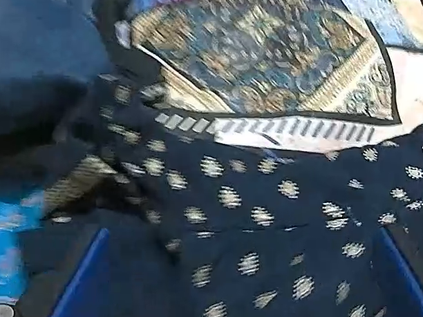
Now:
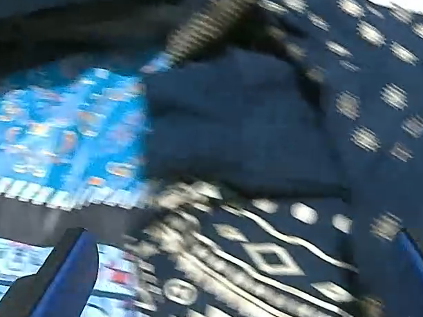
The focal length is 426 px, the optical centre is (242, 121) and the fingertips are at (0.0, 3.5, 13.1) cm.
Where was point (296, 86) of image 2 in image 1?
[155, 250]
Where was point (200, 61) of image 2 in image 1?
[70, 215]
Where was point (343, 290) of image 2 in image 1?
out of view
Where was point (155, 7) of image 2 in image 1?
[29, 149]
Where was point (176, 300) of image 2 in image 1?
out of view
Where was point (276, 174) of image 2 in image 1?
out of view
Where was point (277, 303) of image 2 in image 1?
out of view
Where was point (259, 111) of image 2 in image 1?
[122, 275]
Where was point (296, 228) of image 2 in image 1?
out of view
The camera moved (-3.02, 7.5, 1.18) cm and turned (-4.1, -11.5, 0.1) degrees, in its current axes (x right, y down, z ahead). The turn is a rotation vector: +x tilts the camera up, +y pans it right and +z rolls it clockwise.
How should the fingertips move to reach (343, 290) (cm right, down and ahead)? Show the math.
Match in image 1: out of view, so can't triangulate
Estimated depth ~ 17.0 cm
Right of the camera ~ 4.3 cm
Down from the camera ~ 7.3 cm
Offset = (right, down, depth) - fingertips = (4.3, 7.3, 17.0) - (0.0, 3.5, 13.1) = (4.3, 3.8, 3.9) cm
Between the fingers? no
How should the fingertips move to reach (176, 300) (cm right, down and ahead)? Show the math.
Match in image 1: out of view, so can't triangulate
Estimated depth ~ 18.0 cm
Right of the camera ~ -3.0 cm
Down from the camera ~ 8.1 cm
Offset = (right, down, depth) - fingertips = (-3.0, 8.1, 18.0) - (0.0, 3.5, 13.1) = (-3.0, 4.6, 4.9) cm
Between the fingers? no
